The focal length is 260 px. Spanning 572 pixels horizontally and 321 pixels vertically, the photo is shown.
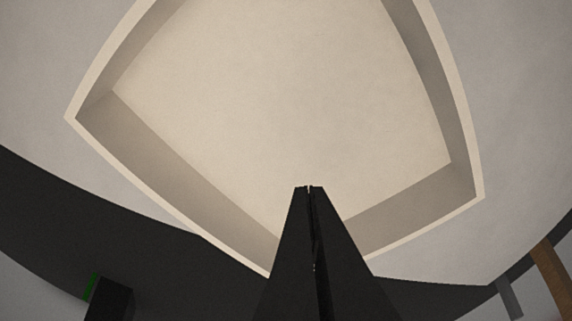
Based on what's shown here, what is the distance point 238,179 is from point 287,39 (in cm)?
10.9

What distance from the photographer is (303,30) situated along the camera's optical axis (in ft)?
0.436

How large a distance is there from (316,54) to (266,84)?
35 millimetres

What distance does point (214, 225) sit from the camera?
0.581 ft

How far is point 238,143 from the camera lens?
17.7 cm

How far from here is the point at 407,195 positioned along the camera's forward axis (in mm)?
197

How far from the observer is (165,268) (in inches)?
73.11

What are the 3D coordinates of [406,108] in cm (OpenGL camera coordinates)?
(8.2, 3.6, -16.1)

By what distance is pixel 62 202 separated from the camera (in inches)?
56.57

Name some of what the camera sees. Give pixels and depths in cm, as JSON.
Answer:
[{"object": "tray", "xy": [284, 117], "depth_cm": 16.5}]

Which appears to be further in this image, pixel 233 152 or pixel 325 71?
pixel 233 152

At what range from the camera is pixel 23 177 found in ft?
4.267

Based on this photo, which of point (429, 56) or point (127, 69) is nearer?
point (429, 56)

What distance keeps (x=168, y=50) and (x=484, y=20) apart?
210 mm

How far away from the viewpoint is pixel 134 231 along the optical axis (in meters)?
1.570

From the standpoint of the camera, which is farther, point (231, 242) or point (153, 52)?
point (231, 242)

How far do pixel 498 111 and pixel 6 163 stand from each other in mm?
2671

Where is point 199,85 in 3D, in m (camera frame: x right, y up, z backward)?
(-0.054, 0.047, -0.151)
